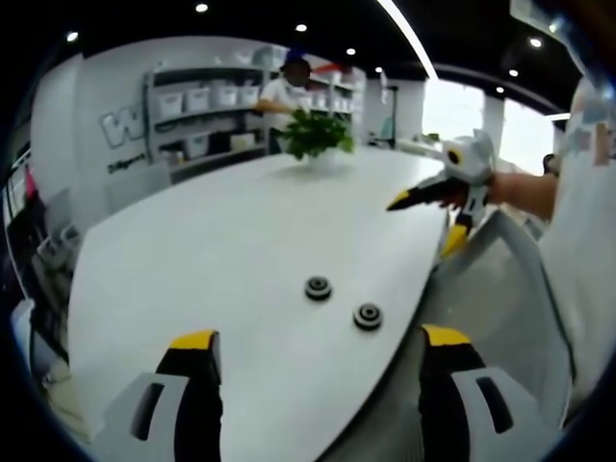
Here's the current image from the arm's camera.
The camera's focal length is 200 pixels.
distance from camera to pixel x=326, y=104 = 10 ft
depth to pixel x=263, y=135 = 9 ft
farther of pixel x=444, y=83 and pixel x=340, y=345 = pixel x=444, y=83
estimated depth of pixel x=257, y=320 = 1 ft
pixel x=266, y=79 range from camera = 6 ft
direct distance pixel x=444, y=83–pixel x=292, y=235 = 18 ft
